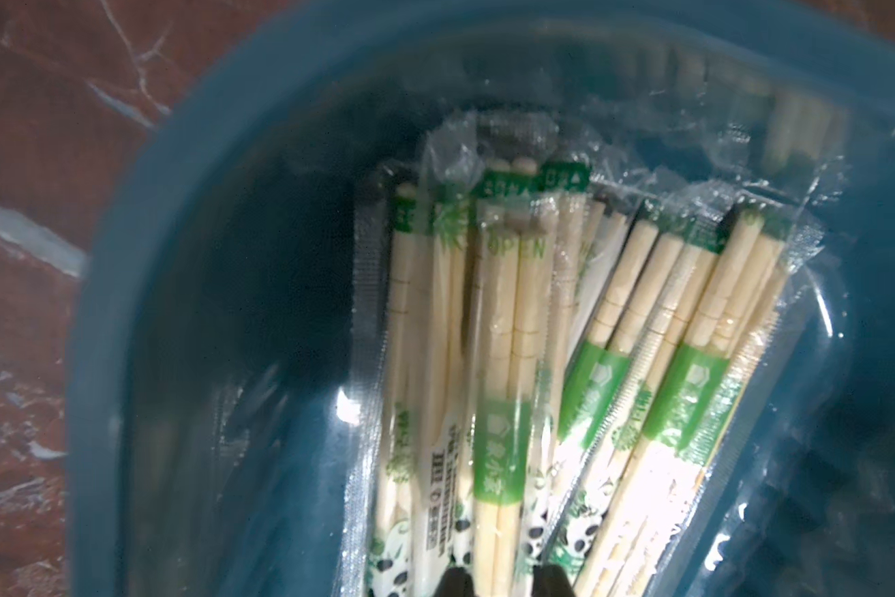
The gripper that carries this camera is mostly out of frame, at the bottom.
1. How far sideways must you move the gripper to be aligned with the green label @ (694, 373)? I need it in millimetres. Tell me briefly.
Maybe 50 mm right.
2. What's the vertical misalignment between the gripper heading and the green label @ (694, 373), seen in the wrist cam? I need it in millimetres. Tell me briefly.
Around 24 mm up, I think.
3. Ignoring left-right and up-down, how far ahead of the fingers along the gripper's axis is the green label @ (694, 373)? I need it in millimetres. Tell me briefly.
Still 41 mm.
